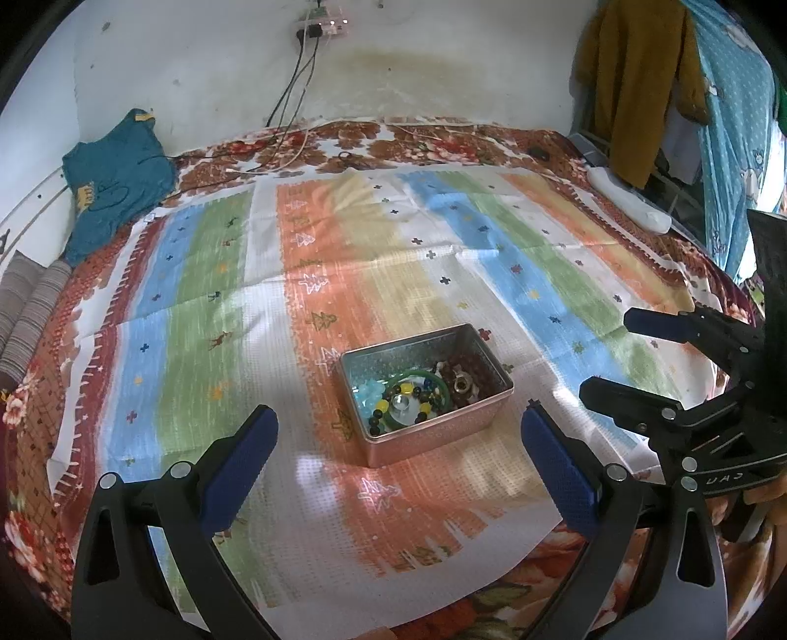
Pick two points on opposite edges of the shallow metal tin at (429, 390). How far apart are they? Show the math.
Physical span ~ 10.7 cm
Opposite edges: (413, 336), (445, 444)
Span in pixels = sqrt((445 - 413)**2 + (444 - 336)**2) = 113 px
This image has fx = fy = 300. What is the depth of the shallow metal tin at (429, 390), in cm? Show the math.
Depth = focal length * physical span / span in pixels = 300 * 10.7 / 113 = 28.4 cm
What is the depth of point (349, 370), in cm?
28.5
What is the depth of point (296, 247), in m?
0.477
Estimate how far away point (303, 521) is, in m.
0.199
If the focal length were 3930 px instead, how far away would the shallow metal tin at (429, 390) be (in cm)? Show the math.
Depth = focal length * physical span / span in pixels = 3930 * 10.7 / 113 = 372.1 cm
